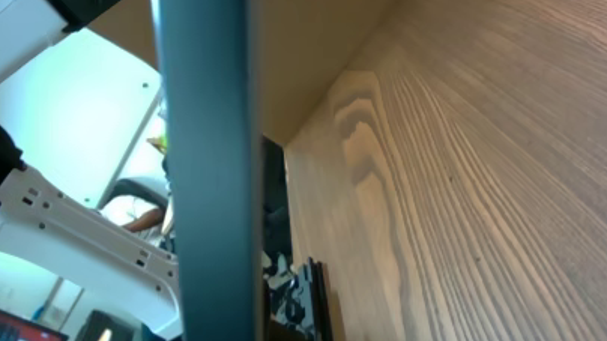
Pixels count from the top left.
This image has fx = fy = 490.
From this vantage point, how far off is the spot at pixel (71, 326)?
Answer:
306.6 centimetres
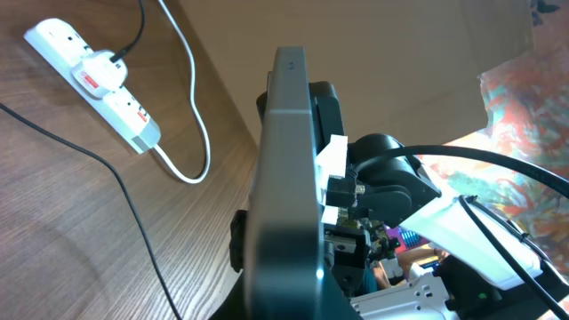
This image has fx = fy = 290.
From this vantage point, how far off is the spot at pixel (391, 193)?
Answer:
24.3 centimetres
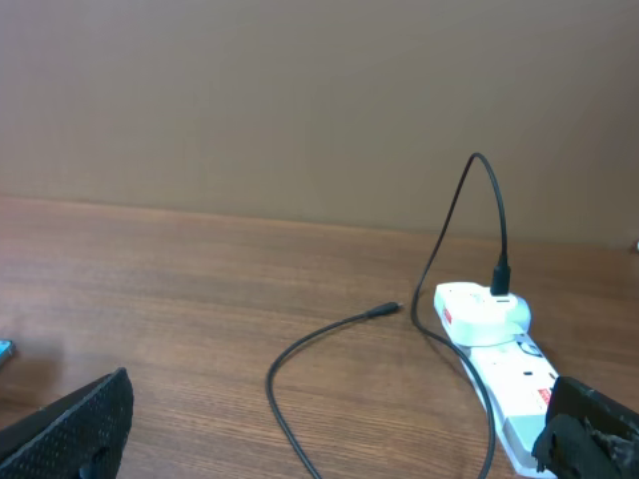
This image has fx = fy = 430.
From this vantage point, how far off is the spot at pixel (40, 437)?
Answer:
6.9 centimetres
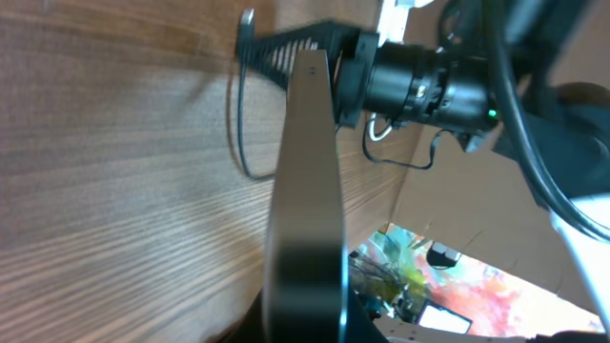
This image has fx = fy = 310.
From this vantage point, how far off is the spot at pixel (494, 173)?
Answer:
79.0 centimetres
